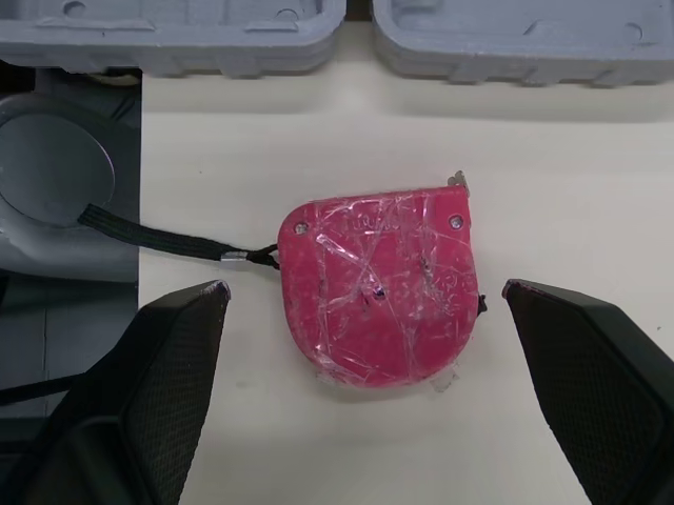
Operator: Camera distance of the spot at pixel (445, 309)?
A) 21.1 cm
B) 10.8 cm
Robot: B)
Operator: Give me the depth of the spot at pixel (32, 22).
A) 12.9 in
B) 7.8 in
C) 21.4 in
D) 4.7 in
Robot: D)
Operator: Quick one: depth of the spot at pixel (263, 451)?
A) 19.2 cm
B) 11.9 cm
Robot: B)
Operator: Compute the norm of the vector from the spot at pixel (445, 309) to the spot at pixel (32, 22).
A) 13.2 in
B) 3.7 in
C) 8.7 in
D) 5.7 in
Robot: D)
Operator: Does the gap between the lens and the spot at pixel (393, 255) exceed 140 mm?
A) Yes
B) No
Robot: B)
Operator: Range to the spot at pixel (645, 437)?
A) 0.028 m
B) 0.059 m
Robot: B)
